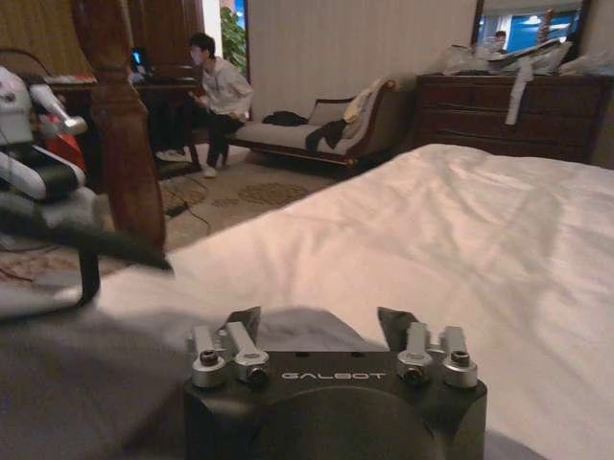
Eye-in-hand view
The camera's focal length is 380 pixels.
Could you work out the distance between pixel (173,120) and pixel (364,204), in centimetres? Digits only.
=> 293.1
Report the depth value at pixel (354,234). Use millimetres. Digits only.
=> 638
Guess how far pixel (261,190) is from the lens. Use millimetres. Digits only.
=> 3029
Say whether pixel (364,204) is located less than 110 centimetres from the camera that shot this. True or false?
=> true
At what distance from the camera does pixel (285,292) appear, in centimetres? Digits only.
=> 50.0
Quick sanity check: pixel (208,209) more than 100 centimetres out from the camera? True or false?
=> true
